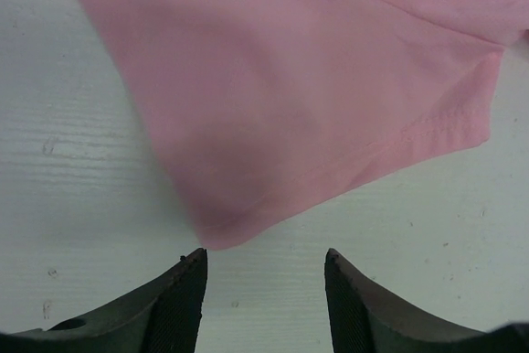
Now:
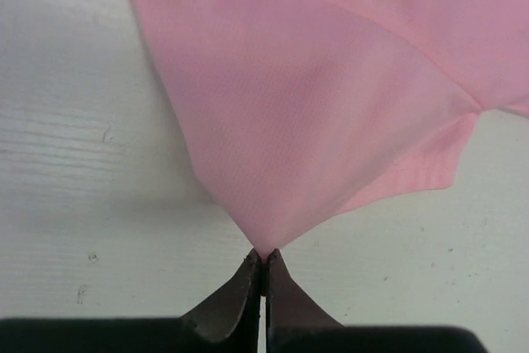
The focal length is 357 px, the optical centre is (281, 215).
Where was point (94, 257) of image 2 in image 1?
[55, 272]
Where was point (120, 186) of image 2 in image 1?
[70, 199]
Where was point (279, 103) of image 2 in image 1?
[231, 100]
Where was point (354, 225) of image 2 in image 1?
[333, 224]
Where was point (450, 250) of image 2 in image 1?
[446, 244]
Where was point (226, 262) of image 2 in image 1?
hidden
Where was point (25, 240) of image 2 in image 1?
out of view
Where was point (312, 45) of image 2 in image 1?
[262, 32]
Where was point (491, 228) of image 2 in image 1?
[491, 218]
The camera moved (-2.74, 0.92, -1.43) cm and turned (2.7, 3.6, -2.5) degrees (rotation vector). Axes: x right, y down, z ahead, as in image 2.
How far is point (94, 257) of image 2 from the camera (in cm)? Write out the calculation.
In image 1: (55, 272)
Lens distortion: small
Without the rotation = (55, 272) rotated by (-2.7, -3.6, 2.5) degrees = (17, 281)
Disparity in x = 17 - 94 = -77 px
Pixels from centre = 17 - 281 = -264 px
Depth = (focal length × move right - pixels from centre × move ahead) / disparity = (357 × (-2.74) - (-264) × (-1.43)) / (-77) = (-978.18 - 377.52) / (-77) = -1355.7 / (-77) = 17.6 cm
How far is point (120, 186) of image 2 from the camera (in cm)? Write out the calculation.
In image 1: (70, 199)
Lens distortion: small
Without the rotation = (70, 199) rotated by (-2.7, -3.6, 2.5) degrees = (39, 205)
Disparity in x = 39 - 120 = -81 px
Pixels from centre = 39 - 281 = -242 px
Depth = (focal length × move right - pixels from centre × move ahead) / disparity = (357 × (-2.74) - (-242) × (-1.43)) / (-81) = (-978.18 - 346.06) / (-81) = -1324.24 / (-81) = 16.3 cm
